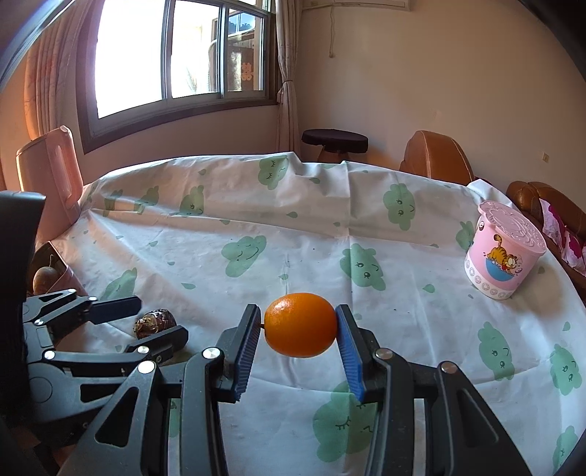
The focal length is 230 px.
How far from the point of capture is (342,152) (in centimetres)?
178.0

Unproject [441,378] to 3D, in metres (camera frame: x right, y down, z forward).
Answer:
(0.049, 0.043, 0.056)

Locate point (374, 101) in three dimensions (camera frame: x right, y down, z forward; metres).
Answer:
(0.763, -1.462, 1.719)

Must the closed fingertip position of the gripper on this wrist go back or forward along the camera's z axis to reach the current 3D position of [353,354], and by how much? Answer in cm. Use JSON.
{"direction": "back", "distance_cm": 5.3}

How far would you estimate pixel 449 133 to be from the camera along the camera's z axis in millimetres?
1537

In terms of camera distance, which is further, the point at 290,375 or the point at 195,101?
the point at 195,101

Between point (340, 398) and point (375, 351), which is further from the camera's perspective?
point (340, 398)

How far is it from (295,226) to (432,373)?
224 mm

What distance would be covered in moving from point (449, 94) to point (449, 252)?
219.1 centimetres

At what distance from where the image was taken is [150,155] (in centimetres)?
103.4

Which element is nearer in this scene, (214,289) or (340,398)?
(340,398)

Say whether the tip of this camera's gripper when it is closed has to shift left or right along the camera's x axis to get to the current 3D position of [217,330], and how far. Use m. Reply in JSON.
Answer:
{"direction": "left", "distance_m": 0.061}

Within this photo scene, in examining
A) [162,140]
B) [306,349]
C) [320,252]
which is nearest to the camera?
[306,349]

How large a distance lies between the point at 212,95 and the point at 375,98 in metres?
1.487

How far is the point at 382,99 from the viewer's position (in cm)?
167.1

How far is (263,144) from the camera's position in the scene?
1.940 m

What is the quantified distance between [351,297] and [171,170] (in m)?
0.327

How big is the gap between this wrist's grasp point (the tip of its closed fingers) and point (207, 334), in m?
0.078

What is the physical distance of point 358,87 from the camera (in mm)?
1701

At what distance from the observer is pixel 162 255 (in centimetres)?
22.3

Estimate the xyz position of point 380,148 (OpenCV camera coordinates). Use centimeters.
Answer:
(85.0, -103.7, 196.2)

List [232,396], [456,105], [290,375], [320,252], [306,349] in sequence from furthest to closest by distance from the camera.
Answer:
[456,105]
[320,252]
[290,375]
[306,349]
[232,396]

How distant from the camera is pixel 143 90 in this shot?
842mm

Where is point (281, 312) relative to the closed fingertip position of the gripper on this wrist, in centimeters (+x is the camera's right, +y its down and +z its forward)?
(-0.8, -0.7, -2.3)

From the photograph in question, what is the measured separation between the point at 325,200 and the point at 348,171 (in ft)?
0.194

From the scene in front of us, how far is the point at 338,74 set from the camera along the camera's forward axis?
1694mm

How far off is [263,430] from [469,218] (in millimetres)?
345
